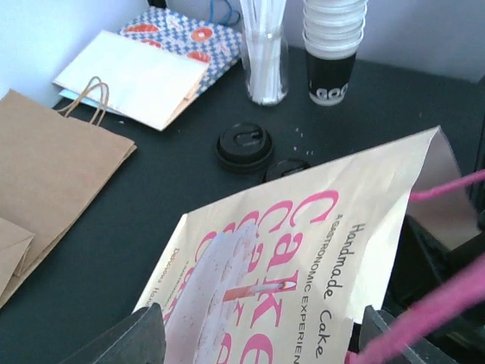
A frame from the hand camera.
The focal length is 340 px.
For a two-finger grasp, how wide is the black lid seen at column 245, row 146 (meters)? approx. 0.082 meters
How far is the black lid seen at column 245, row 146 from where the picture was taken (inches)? approx. 19.3 inches
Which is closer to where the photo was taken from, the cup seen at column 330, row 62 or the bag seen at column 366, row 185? the bag
